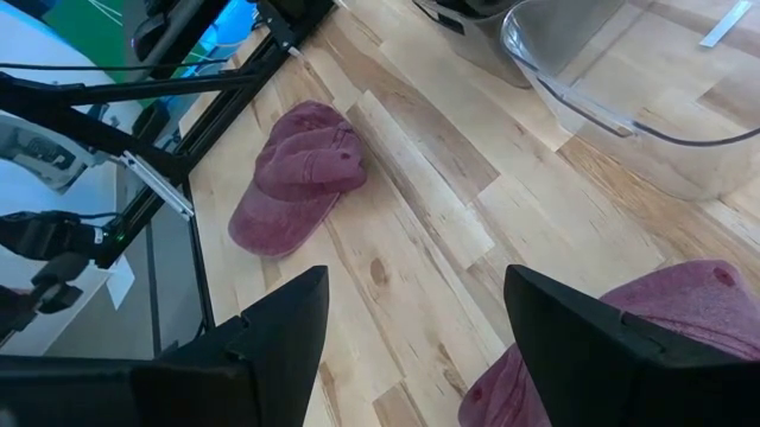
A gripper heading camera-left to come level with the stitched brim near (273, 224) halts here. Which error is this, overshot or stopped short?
stopped short
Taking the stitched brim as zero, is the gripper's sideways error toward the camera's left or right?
right
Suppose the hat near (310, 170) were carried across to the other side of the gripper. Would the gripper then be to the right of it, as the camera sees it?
no
